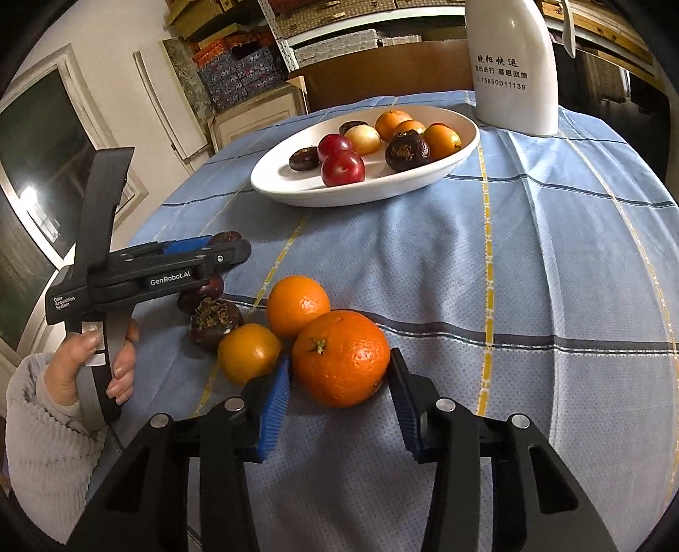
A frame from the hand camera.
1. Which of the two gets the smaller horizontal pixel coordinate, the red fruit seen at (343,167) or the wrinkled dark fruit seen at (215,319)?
the wrinkled dark fruit
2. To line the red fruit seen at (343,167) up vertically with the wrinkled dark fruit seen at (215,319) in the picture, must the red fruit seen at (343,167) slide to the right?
no
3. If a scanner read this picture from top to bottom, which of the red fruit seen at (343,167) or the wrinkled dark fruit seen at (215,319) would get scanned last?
the wrinkled dark fruit
